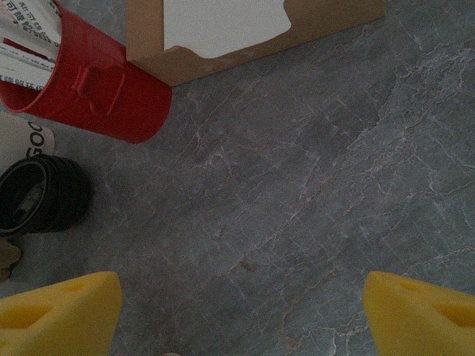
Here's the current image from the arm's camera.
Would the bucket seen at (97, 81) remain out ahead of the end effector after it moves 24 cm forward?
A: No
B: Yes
A
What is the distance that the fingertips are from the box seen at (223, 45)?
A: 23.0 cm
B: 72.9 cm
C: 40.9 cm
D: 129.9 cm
A
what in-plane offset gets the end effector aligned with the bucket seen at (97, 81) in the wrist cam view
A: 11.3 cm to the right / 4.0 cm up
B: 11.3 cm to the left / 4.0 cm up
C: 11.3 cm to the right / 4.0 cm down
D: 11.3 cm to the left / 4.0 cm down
B
